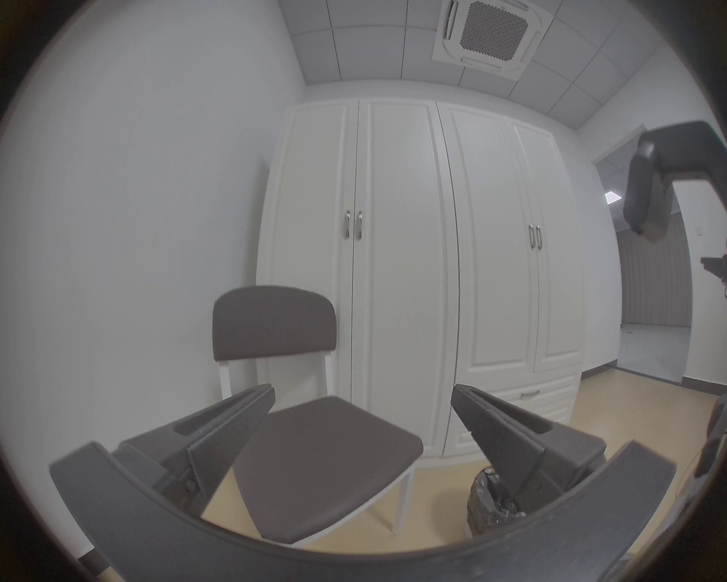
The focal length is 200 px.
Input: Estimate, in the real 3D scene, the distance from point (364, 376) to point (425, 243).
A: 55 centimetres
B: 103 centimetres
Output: A: 55 centimetres
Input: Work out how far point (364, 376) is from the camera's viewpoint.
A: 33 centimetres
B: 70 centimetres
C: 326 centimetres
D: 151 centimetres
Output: B: 70 centimetres
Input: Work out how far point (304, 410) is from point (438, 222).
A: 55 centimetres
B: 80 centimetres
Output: B: 80 centimetres
